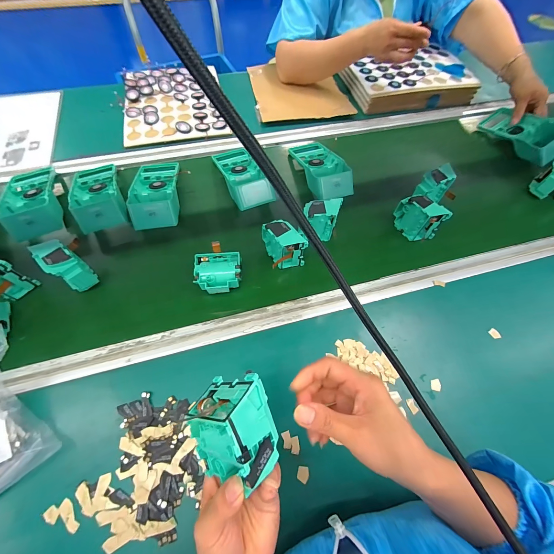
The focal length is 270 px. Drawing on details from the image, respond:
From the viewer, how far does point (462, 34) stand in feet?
2.471

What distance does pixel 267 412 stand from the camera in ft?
0.668

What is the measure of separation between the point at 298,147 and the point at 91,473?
0.689 meters

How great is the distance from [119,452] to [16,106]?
0.932 meters

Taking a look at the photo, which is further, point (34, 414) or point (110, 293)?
point (110, 293)

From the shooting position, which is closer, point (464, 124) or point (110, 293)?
point (110, 293)

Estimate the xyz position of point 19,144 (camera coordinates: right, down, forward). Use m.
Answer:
(-0.580, -0.296, 0.634)

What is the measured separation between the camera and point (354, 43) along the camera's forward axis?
642 millimetres

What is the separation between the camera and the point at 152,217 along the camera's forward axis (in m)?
0.492

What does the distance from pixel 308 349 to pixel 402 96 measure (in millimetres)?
695

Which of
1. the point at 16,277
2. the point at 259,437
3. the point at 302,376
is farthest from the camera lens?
the point at 16,277

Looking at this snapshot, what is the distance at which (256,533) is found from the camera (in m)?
0.216

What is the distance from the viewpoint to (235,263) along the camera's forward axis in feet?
1.458

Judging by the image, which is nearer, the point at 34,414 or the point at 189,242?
the point at 34,414

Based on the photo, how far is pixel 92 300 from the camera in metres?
0.464

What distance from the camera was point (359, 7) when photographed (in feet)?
2.368

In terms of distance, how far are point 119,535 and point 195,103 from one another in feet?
2.779

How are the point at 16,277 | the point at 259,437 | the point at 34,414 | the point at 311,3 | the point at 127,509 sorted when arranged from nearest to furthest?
the point at 259,437 → the point at 127,509 → the point at 34,414 → the point at 16,277 → the point at 311,3

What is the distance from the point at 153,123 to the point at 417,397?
76.5cm

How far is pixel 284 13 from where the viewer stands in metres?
0.738

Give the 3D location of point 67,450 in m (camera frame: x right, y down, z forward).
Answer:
(-0.268, 0.225, 0.339)

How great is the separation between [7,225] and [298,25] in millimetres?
807

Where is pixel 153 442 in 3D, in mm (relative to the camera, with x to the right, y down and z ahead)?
(-161, 219, 344)
